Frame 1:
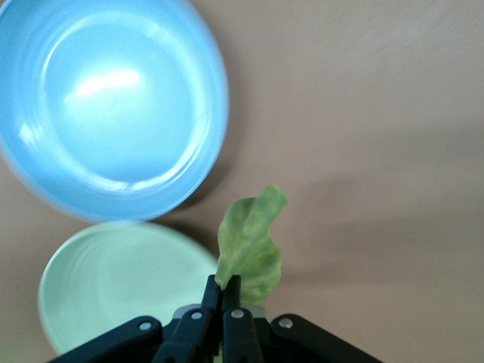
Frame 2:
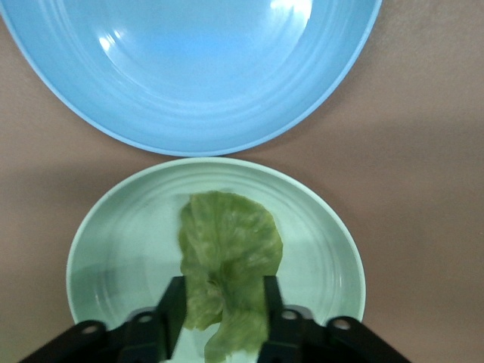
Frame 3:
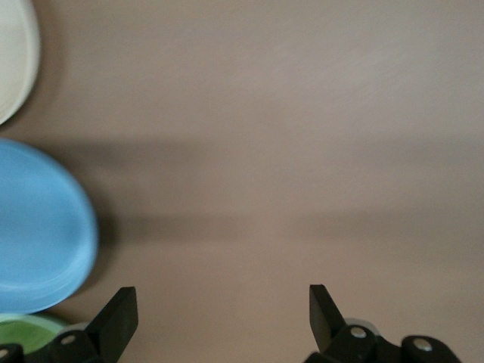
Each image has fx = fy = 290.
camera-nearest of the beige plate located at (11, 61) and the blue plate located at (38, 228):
The beige plate.
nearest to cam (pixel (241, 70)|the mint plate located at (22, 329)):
Pixel (241, 70).
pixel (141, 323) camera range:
36.4 centimeters.
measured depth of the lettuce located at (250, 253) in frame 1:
15.9 centimeters.
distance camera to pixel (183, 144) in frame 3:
31.2 centimeters.
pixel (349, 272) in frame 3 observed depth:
35.5 centimeters.
